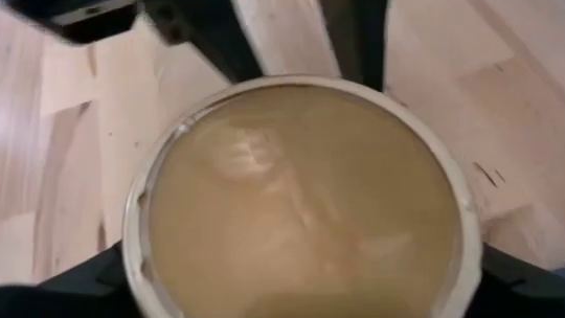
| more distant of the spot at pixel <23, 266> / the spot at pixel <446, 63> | the spot at pixel <446, 63> |
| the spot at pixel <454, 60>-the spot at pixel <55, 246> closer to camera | the spot at pixel <55, 246> |
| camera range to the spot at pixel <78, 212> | 192 mm |
